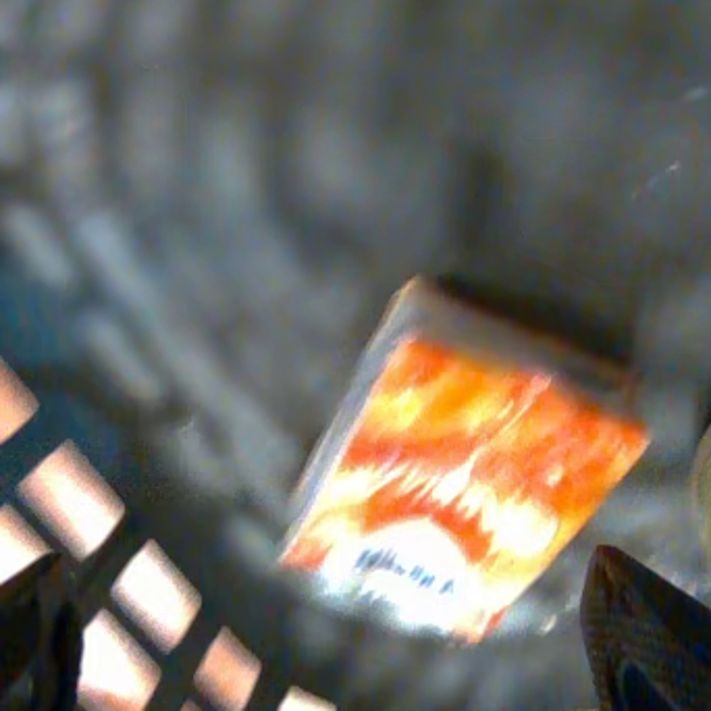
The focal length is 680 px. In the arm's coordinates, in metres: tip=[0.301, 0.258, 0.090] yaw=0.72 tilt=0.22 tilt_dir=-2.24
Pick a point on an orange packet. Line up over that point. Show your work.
Orange packet: pixel (479, 450)
Where the gripper would land: (379, 417)
Gap right in the image ≈ 0.020 m
Gap up in the image ≈ -0.006 m
Image right, in the arm's axes = (cos(yaw), sin(yaw)) = (cos(0.72), sin(0.72)) = (0.752, 0.659)
Image up, in the arm's axes = (-sin(yaw), cos(yaw)) = (-0.659, 0.752)
Move = gap right × image right + gap up × image up = 0.020 × (0.752, 0.659) + (-0.006) × (-0.659, 0.752) = (0.019, 0.009) m
New position = tip + move = (0.301, 0.258) + (0.019, 0.009) = (0.320, 0.267) m
Length of the move = √(0.019² + 0.009²) = 0.021 m
Lined up before the move (within 0.02 m)? 0.021 ≥ 0.02, so no
